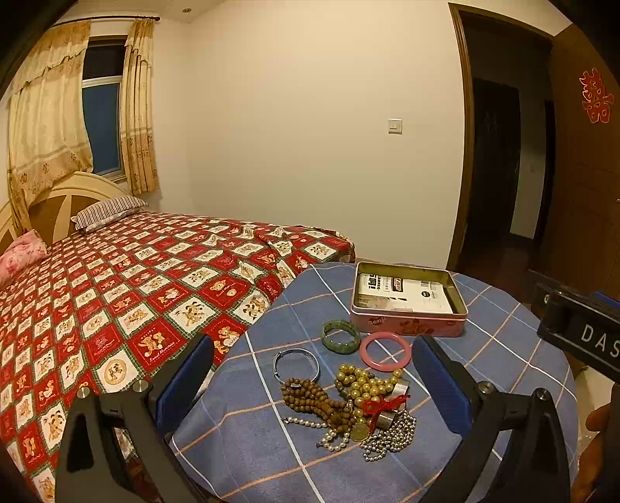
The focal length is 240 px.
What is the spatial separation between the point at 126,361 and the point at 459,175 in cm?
163.2

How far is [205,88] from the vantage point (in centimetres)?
156.7

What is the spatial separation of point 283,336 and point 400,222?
4.348 feet

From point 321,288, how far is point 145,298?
38.7 centimetres

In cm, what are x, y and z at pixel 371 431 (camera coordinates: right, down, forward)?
(6.4, 18.0, 21.0)

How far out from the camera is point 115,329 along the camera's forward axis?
33.0 centimetres

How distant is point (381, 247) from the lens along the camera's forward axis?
1.595 metres

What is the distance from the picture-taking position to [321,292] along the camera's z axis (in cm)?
45.6

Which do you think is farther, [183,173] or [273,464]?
[183,173]

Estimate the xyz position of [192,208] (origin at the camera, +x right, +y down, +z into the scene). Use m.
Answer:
(-1.264, -0.611, 2.237)

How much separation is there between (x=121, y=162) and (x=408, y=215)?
2.329 metres

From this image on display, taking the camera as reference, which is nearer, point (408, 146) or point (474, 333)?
point (474, 333)

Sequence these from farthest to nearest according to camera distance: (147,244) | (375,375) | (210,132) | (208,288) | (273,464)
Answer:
(210,132) → (147,244) → (208,288) → (375,375) → (273,464)

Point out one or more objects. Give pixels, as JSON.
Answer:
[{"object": "red cord", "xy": [382, 406]}]

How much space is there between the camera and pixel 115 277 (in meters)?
0.541

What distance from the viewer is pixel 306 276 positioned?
499 millimetres

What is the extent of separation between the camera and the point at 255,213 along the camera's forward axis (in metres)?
1.918

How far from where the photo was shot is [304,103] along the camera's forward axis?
4.460 feet
